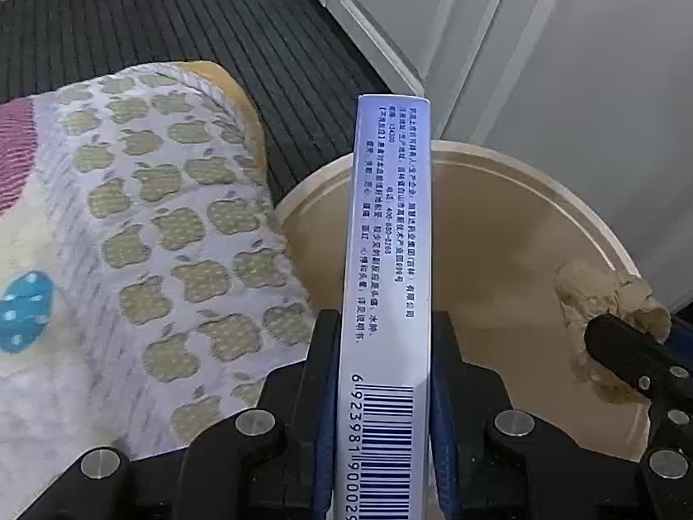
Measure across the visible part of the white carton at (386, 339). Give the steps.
Actual size ≈ 1.8 cm
Edges: (341, 338), (430, 340)
Size in pixels = √((430 - 341)² + (340 - 338)²) = 89 px
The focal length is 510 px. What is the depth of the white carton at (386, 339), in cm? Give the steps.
Depth = focal length × actual size / size in pixels = 510 × 1.8 / 89 = 10.3 cm
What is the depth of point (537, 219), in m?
0.36
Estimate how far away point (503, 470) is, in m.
0.07
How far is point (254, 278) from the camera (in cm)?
18.7
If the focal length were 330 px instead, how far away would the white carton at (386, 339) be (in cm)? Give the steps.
Depth = focal length × actual size / size in pixels = 330 × 1.8 / 89 = 6.7 cm
